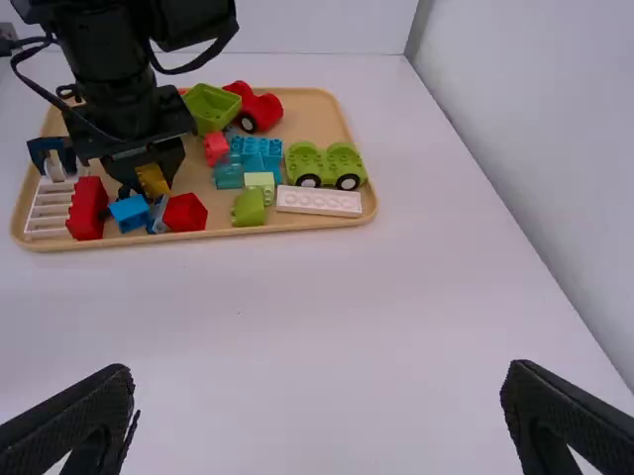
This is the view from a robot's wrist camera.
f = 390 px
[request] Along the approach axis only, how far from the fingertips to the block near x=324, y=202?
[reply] Approximately 34.3 cm
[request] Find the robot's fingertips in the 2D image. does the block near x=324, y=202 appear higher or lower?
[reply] Higher
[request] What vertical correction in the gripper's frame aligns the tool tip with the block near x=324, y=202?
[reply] Down: 7.8 cm
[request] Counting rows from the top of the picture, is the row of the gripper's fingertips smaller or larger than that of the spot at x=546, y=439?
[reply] Smaller
